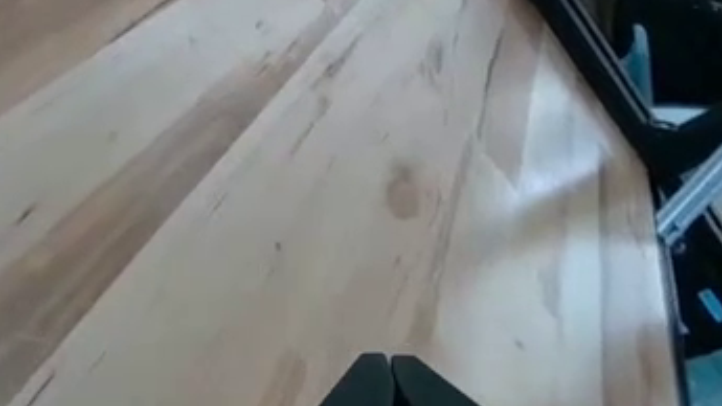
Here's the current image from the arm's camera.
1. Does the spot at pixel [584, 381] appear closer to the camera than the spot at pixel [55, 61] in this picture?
no
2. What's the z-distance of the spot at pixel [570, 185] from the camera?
approximately 18.1 inches
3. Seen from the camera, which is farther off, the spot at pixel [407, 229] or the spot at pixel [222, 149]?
the spot at pixel [407, 229]
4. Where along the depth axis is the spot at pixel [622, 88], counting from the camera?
approximately 25.6 inches
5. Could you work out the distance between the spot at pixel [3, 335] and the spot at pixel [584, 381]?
approximately 10.9 inches
